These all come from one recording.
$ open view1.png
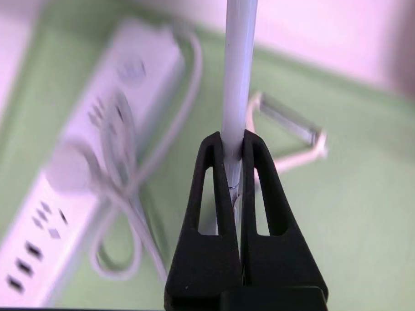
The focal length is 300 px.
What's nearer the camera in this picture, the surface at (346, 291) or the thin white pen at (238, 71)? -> the thin white pen at (238, 71)
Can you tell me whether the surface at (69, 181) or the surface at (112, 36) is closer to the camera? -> the surface at (69, 181)
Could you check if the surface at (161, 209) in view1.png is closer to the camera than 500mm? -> yes
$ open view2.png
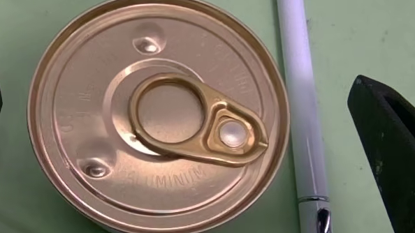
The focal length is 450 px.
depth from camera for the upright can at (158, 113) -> 117mm
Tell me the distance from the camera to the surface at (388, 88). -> 117mm
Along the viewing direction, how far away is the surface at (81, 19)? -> 118mm
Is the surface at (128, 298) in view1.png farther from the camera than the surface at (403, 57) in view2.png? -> yes
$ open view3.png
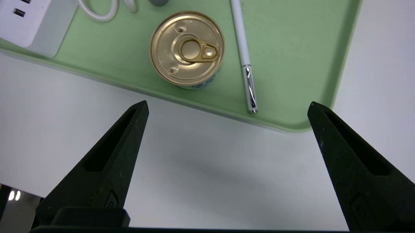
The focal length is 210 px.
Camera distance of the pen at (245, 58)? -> 208mm
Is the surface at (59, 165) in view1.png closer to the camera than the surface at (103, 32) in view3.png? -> yes
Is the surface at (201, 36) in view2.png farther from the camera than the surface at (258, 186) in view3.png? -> no
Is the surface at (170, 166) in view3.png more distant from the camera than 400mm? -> no
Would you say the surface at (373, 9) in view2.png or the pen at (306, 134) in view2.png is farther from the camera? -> the surface at (373, 9) in view2.png
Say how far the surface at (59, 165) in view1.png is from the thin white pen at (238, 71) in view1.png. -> 153mm
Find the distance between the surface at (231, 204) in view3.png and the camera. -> 214mm
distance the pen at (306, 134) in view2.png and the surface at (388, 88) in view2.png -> 44mm
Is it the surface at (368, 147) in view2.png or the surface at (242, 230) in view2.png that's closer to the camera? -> the surface at (368, 147) in view2.png
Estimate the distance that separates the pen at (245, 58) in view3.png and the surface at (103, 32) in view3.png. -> 155mm
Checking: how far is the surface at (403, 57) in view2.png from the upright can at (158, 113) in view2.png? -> 106mm
